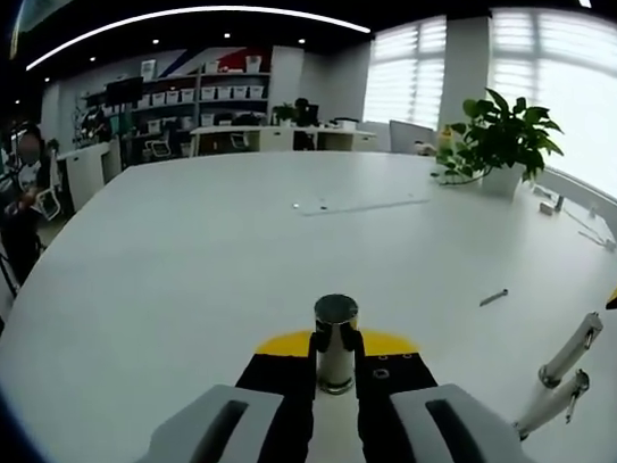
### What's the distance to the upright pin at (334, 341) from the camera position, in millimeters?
107 mm.

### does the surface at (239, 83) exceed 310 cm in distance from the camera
Yep.

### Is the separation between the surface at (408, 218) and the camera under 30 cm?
Nope.

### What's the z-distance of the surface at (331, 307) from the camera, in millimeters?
111 mm.

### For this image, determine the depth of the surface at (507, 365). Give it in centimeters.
11.7 cm.

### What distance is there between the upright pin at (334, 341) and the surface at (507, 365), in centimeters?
15.0 cm.

